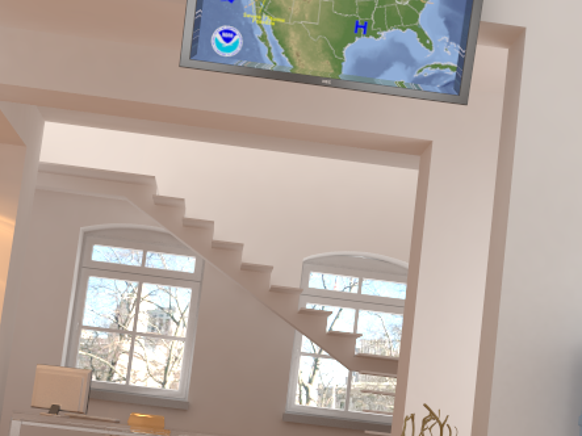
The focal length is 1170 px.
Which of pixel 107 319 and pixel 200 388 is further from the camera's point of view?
pixel 107 319

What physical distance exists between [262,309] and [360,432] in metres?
1.60

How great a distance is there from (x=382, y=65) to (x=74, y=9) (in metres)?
2.77

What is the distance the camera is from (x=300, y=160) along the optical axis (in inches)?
478

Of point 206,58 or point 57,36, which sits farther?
point 57,36

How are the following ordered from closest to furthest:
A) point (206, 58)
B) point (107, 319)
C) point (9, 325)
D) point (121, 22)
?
1. point (206, 58)
2. point (121, 22)
3. point (9, 325)
4. point (107, 319)

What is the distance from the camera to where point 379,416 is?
39.6ft

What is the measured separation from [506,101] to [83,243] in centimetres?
707

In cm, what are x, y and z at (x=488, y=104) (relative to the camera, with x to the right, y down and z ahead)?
(139, -80, 824)

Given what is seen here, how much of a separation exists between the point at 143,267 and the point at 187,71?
14.4 feet

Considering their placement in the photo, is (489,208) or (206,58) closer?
(206,58)

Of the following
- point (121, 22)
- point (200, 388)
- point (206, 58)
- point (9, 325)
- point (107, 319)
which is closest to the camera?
point (206, 58)

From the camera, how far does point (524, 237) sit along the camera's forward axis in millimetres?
5591

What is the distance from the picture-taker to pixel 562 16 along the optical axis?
578 cm

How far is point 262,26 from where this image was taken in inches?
219

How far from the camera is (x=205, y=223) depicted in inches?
431

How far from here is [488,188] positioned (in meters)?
8.15

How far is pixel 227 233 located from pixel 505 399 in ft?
22.1

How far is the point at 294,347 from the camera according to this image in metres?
12.1

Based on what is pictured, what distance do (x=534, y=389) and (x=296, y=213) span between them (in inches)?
264

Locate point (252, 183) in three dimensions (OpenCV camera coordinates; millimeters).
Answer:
(-393, -356, 12066)

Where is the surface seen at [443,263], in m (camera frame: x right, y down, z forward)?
(1.05, 0.31, 8.04)

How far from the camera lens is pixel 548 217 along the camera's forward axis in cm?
561
